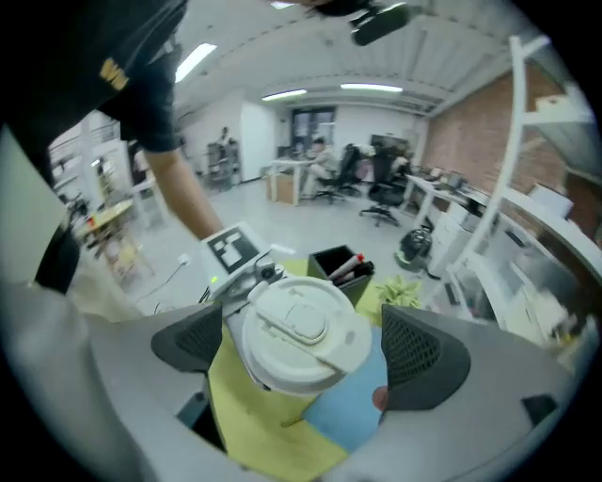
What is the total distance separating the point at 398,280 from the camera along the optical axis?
258 millimetres

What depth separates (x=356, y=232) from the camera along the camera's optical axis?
1.784m

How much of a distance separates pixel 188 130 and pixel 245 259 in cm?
503.0

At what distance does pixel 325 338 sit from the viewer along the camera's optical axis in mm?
84

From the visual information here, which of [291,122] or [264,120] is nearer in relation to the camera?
[264,120]

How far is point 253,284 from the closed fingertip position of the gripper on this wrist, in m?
0.081

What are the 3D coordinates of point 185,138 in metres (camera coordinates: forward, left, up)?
(2.802, 3.185, 2.744)

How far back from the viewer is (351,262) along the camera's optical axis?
0.241m

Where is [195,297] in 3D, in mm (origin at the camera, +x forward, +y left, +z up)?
(968, 876, -498)

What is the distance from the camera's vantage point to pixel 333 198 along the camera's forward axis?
2.760m

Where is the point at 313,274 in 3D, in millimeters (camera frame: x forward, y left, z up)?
(248, -23, -65)

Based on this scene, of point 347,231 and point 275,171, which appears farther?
point 275,171

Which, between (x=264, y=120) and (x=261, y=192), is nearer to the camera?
(x=261, y=192)

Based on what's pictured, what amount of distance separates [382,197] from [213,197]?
10.882 ft

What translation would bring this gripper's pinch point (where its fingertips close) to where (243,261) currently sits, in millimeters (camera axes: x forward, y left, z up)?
(58, 63, 25)

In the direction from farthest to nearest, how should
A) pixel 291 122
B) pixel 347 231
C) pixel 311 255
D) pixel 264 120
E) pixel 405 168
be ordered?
pixel 291 122
pixel 264 120
pixel 405 168
pixel 347 231
pixel 311 255

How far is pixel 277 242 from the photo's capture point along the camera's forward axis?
1.593 meters

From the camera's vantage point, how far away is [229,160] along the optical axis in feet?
10.932

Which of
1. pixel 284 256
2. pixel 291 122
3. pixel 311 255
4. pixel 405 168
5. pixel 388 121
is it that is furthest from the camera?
pixel 291 122

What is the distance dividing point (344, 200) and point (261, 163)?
329.0 cm

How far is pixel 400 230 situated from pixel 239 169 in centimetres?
425.6

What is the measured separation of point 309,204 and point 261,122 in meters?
3.590

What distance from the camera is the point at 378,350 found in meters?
0.200

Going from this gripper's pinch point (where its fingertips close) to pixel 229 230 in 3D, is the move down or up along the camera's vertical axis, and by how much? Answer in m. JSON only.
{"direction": "up", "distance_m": 0.064}

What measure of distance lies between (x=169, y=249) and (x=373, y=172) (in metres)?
3.072

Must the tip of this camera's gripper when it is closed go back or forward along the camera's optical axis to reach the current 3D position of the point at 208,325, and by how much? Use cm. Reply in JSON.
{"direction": "back", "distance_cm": 4.7}

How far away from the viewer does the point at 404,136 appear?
121.28 inches
